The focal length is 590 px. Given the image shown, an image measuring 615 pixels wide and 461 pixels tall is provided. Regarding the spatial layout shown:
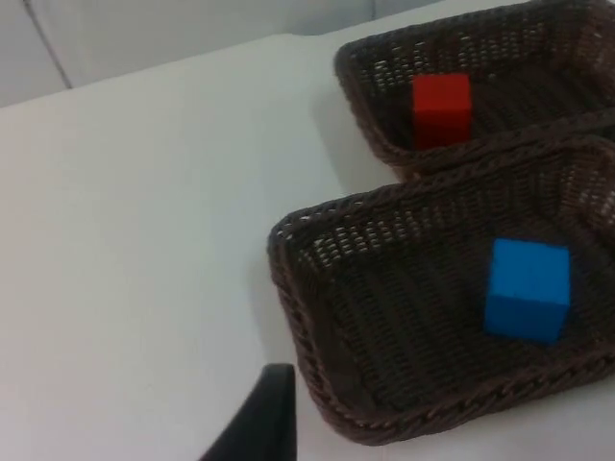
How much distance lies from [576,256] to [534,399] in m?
0.156

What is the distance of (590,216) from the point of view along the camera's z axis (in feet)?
1.591

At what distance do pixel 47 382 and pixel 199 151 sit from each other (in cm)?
27.1

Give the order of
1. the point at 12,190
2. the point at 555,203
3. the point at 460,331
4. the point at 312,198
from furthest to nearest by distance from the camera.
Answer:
1. the point at 12,190
2. the point at 312,198
3. the point at 555,203
4. the point at 460,331

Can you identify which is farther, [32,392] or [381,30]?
[381,30]

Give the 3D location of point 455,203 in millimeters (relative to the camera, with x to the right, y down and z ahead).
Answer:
(118, -31, 479)

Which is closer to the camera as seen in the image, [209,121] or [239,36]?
[209,121]

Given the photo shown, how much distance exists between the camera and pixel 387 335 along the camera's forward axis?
44.0 centimetres

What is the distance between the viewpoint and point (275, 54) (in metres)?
0.718

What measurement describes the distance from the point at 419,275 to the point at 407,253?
2.3 centimetres

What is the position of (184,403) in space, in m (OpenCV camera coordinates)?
(-0.093, 0.119, 0.433)

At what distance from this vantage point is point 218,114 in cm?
65.1

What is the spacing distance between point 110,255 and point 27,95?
29.5cm

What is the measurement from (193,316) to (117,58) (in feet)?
1.253

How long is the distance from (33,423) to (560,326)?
0.382 metres

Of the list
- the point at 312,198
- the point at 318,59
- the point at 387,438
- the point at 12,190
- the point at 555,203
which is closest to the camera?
the point at 387,438

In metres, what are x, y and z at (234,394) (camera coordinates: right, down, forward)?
(-0.056, 0.112, 0.434)

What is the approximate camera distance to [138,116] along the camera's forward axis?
663mm

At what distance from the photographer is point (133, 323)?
48.3cm

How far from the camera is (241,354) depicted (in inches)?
17.87

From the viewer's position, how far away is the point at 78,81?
710 mm

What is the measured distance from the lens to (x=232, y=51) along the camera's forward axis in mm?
733

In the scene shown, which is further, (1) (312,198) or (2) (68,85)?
(2) (68,85)
